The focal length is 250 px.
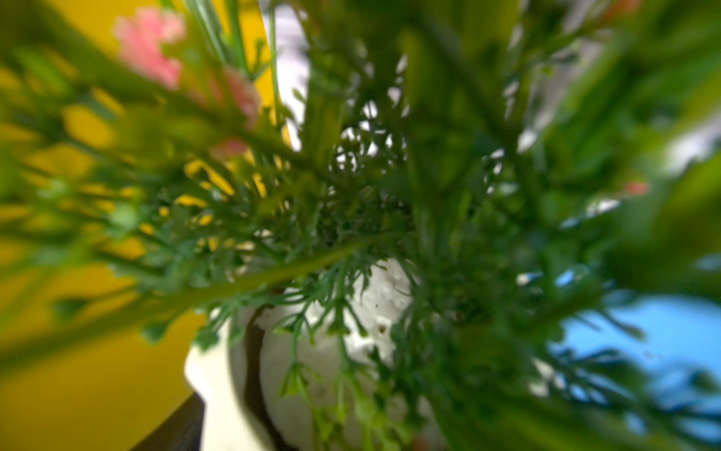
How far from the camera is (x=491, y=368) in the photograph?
66mm

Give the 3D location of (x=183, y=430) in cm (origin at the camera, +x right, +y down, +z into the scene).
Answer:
(-9.3, 10.2, 13.1)

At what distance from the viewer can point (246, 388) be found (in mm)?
74

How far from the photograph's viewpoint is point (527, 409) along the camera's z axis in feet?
0.209

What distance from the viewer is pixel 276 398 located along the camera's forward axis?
163mm

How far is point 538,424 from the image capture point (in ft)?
0.197

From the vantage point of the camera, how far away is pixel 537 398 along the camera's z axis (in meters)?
0.064

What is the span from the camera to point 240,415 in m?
0.070

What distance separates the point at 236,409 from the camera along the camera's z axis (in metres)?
0.069

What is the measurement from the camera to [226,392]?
0.115 metres
